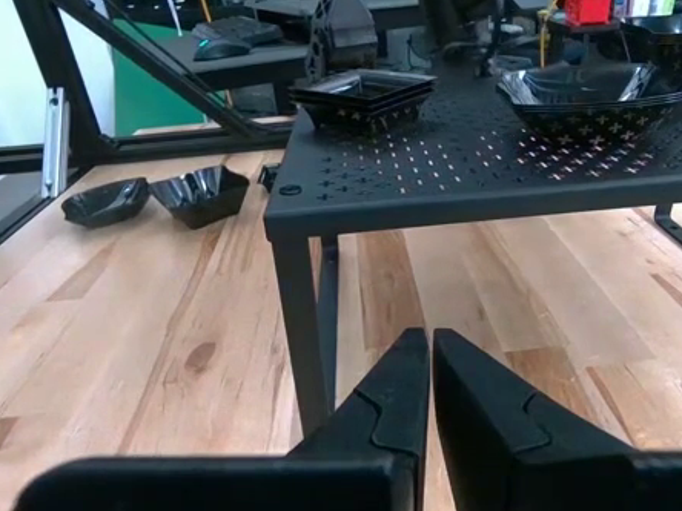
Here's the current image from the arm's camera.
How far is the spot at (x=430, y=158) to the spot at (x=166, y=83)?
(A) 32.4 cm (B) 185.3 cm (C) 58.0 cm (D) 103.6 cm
(C)
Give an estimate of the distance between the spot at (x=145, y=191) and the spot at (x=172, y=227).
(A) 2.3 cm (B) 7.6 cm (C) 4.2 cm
(B)
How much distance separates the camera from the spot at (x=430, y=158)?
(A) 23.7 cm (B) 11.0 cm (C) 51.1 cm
(A)
